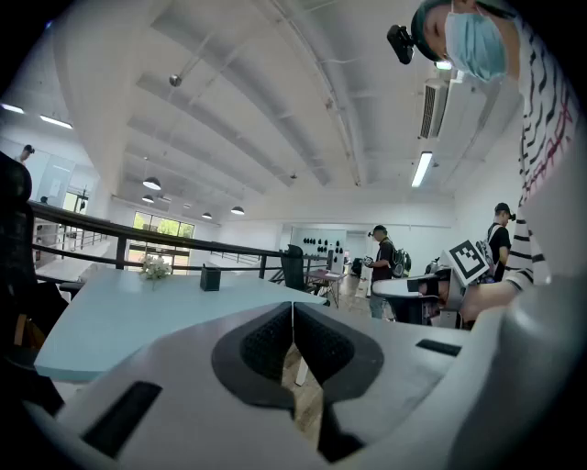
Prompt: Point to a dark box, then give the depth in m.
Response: column 209, row 278, 0.68 meters

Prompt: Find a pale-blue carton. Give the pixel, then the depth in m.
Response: This photo doesn't show any pale-blue carton.

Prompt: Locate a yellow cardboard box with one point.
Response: I can't tell, because I don't see any yellow cardboard box.

